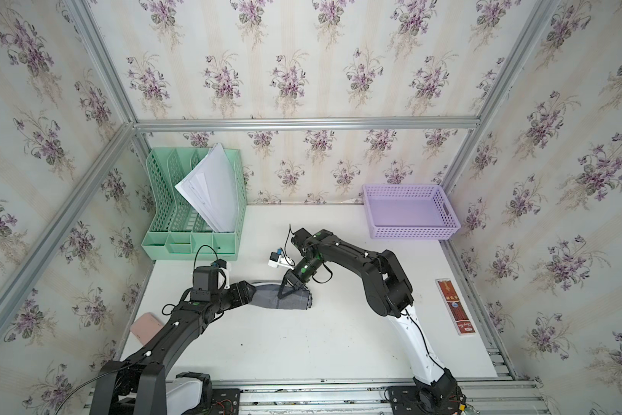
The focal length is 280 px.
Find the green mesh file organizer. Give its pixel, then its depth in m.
(182, 230), 1.126 m
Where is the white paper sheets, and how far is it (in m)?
(209, 186), 0.970 m
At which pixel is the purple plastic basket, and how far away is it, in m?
(393, 211), 1.235 m
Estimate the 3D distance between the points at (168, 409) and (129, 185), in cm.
74.9
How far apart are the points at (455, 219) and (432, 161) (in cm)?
24.7
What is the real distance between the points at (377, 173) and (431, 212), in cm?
29.9
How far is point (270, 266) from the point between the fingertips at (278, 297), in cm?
10.4
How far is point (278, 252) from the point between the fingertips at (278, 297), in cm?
14.4
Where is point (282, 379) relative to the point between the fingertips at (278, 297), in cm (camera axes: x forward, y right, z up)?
-11.1, 1.7, -20.9
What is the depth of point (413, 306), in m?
0.642
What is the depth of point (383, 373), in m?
0.806
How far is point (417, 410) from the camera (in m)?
0.735
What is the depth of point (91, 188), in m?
0.737
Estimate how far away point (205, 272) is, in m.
0.685
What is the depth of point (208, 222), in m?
1.008
